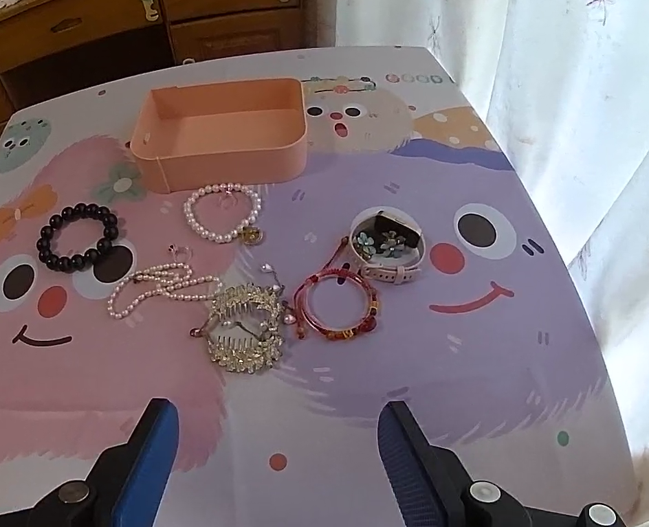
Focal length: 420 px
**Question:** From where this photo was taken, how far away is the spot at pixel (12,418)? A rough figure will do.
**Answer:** approximately 27 centimeters

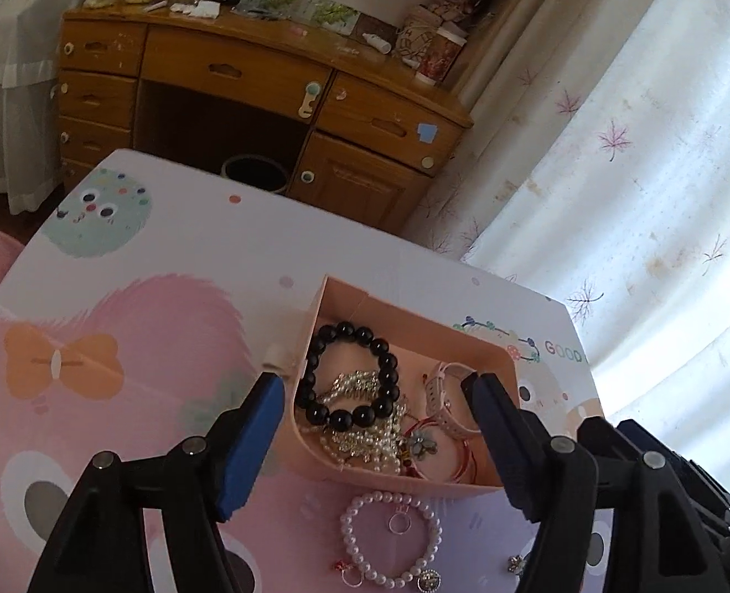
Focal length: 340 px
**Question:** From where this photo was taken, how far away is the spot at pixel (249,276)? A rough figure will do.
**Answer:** approximately 27 centimeters

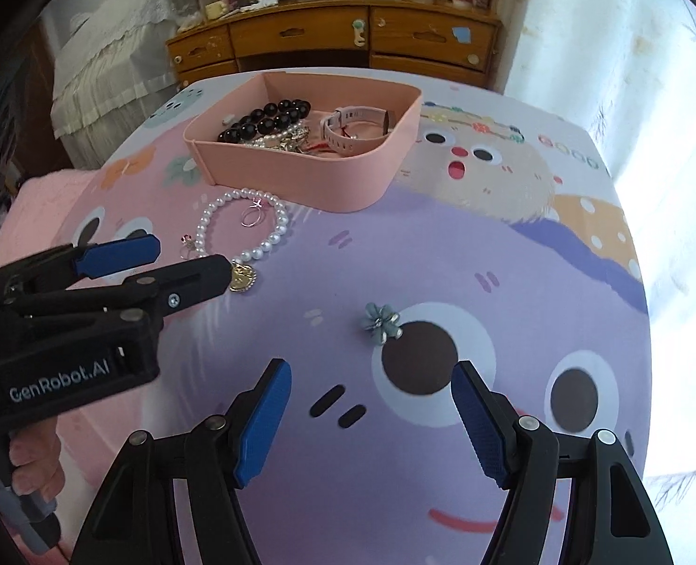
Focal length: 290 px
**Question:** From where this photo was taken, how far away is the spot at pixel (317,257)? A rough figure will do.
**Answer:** approximately 17 centimeters

